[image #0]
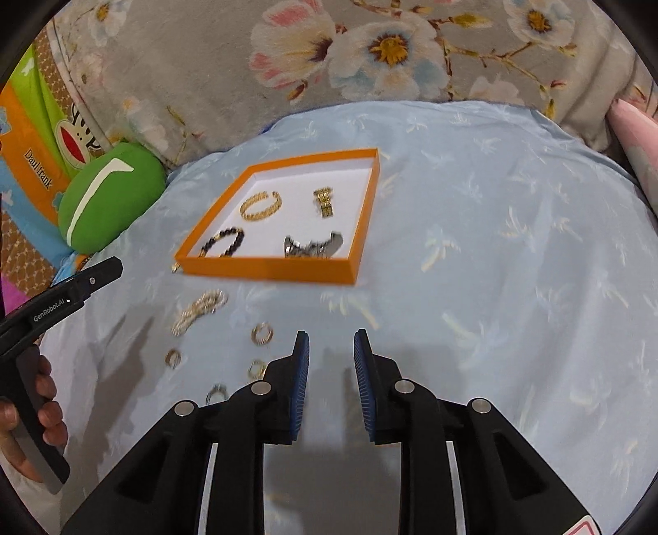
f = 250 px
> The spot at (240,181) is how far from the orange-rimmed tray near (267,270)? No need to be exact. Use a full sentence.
Going straight from the orange-rimmed tray near (267,270) to the spot at (240,181) covers 210 millimetres.
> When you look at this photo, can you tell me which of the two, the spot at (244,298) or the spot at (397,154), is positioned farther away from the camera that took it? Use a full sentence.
Of the spot at (244,298) and the spot at (397,154), the one sitting further away is the spot at (397,154).
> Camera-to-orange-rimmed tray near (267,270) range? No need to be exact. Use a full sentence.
The picture puts the orange-rimmed tray near (267,270) at a depth of 221 millimetres.
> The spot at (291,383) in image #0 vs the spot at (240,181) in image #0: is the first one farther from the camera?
No
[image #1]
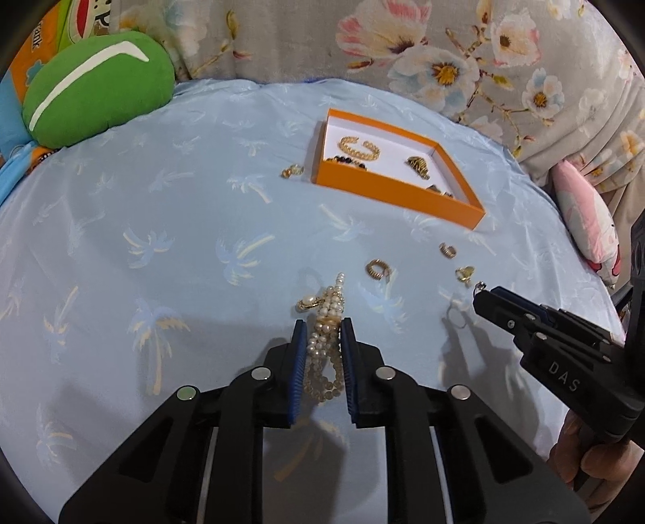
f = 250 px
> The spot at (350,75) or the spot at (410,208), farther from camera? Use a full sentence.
Comparing the spot at (410,208) and the spot at (350,75), the more distant object is the spot at (350,75).
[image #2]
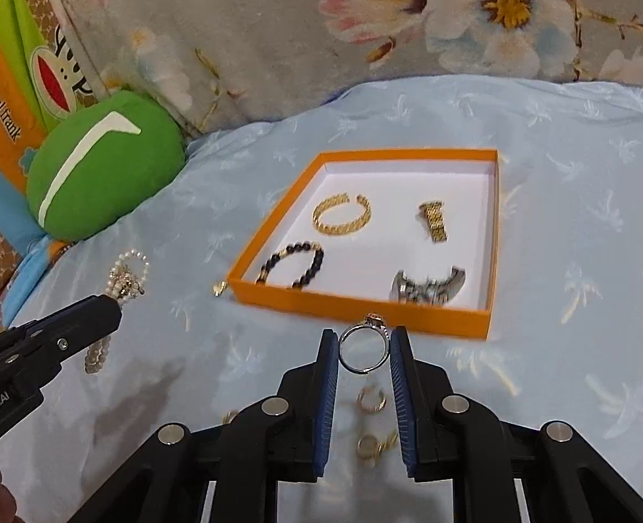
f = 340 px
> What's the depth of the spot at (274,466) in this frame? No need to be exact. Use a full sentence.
Looking through the camera, the spot at (274,466) is about 67 millimetres away.
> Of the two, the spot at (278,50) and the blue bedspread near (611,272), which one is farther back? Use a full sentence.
As for the spot at (278,50) and the blue bedspread near (611,272), the farther away is the spot at (278,50).
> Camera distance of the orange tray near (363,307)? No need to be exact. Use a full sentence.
The estimated depth of the orange tray near (363,307) from the camera is 227 millimetres.
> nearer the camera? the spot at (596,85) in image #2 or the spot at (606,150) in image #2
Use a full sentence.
Of the spot at (606,150) in image #2 and the spot at (596,85) in image #2, the one nearer the lens is the spot at (606,150) in image #2.
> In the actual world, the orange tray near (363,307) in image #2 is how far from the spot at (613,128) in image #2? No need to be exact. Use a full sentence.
As the crow flies, the orange tray near (363,307) in image #2 to the spot at (613,128) in image #2 is 378 millimetres.
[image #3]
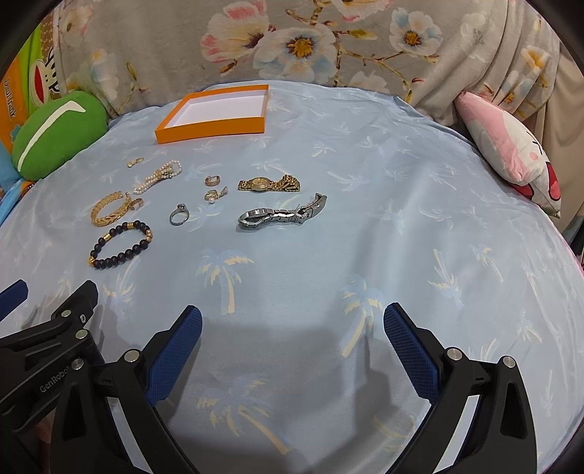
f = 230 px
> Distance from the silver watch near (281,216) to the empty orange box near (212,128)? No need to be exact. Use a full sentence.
Going straight from the empty orange box near (212,128) to the silver watch near (281,216) covers 258 millimetres.
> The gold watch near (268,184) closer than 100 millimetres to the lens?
No
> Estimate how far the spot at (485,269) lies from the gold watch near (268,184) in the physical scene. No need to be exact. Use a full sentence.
The actual distance between the gold watch near (268,184) and the spot at (485,269) is close to 247 millimetres.
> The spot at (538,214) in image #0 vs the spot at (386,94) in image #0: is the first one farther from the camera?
No
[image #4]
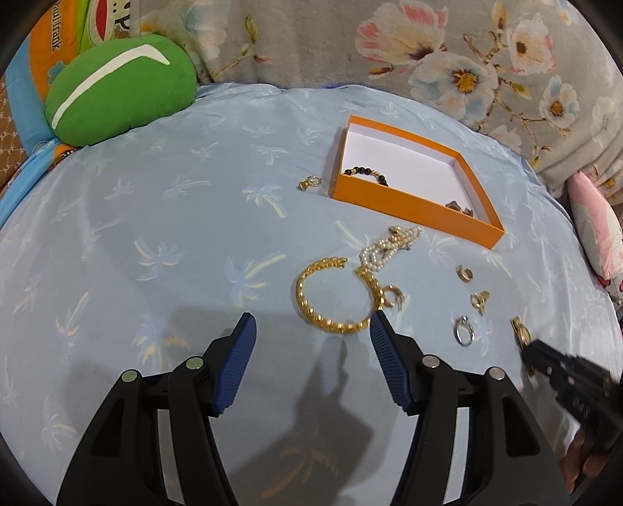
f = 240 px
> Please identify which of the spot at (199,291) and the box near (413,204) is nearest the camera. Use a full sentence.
The spot at (199,291) and the box near (413,204) differ in depth, and the closer of them is the spot at (199,291).
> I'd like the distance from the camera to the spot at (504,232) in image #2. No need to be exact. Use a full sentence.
From where the picture was taken, the spot at (504,232) in image #2 is about 264 millimetres away.
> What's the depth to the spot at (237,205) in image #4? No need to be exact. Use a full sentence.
The depth at the spot at (237,205) in image #4 is 208 millimetres.
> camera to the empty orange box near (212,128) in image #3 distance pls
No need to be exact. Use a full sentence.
The depth of the empty orange box near (212,128) in image #3 is 334 millimetres.
